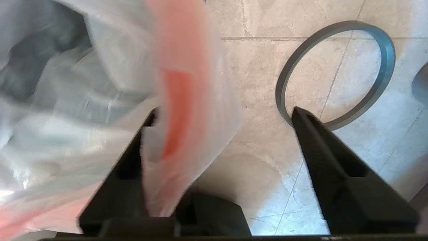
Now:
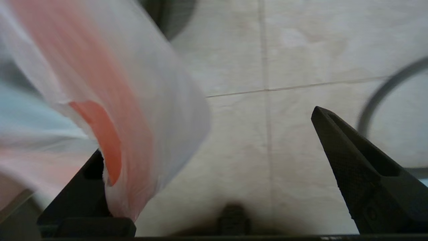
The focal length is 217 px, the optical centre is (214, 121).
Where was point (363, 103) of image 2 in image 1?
[284, 63]
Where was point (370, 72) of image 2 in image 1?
[292, 32]
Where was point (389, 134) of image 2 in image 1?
[300, 93]
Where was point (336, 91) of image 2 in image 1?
[262, 47]
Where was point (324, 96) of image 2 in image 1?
[251, 51]
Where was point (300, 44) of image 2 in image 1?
out of view
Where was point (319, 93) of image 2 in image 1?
[247, 48]
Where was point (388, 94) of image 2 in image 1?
[303, 56]
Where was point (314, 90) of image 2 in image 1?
[243, 44]
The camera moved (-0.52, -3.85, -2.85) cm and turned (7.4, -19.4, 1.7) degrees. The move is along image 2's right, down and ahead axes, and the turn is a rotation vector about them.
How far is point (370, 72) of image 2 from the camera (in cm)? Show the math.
In image 1: (292, 32)
Lens distortion: small
Without the rotation = (292, 32) rotated by (-7.4, 19.4, -1.7) degrees = (381, 45)
Parallax in y = 45 - 72 = -27 px
Pixels from centre = 45 - 121 = -76 px
Depth = (focal length · move down - pixels from centre · move ahead) / parallax = (217 · (-3.85) - (-76) · (-2.85)) / (-27) = (-835.45 - 216.6) / (-27) = -1052.05 / (-27) = 39.0 cm
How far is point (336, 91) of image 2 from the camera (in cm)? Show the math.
In image 1: (262, 47)
Lens distortion: small
Without the rotation = (262, 47) rotated by (-7.4, 19.4, -1.7) degrees = (343, 66)
Parallax in y = 66 - 91 = -25 px
Pixels from centre = 66 - 121 = -55 px
Depth = (focal length · move down - pixels from centre · move ahead) / parallax = (217 · (-3.85) - (-55) · (-2.85)) / (-25) = (-835.45 - 156.75) / (-25) = -992.2 / (-25) = 39.7 cm
